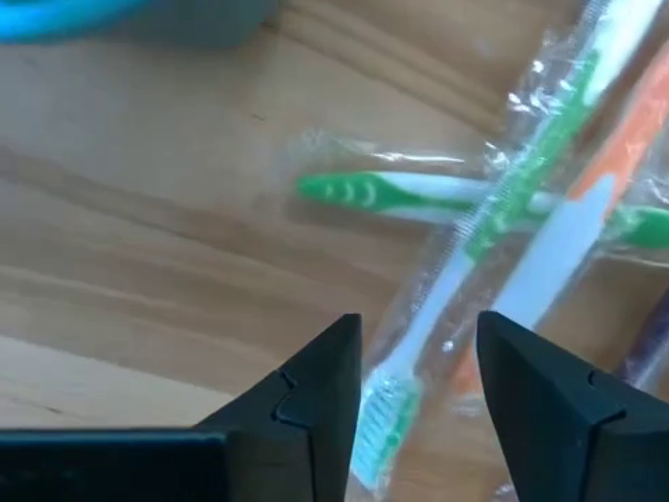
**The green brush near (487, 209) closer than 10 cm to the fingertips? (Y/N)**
Y.

